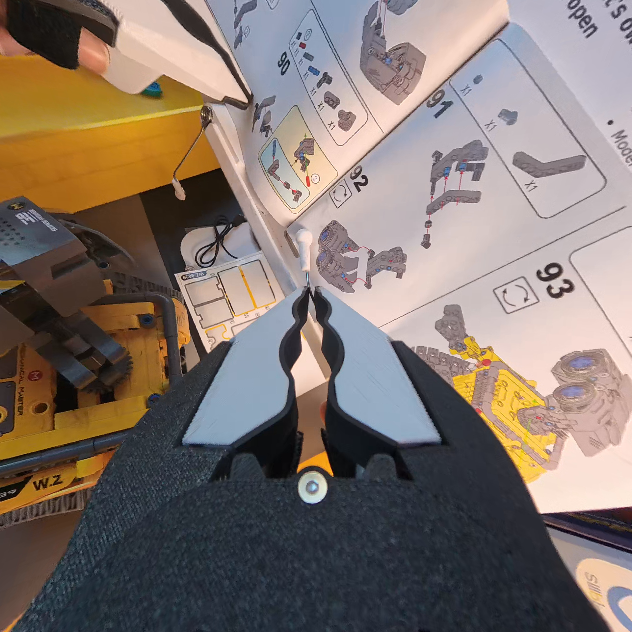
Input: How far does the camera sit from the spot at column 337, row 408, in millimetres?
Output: about 71 mm
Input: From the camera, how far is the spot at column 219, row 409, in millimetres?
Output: about 71 mm
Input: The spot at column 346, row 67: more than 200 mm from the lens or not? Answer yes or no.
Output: no
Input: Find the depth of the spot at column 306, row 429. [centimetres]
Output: about 29.9 cm
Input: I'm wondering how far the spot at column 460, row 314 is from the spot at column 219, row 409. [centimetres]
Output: about 10.3 cm
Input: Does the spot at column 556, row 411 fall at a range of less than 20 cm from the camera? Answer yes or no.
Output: yes
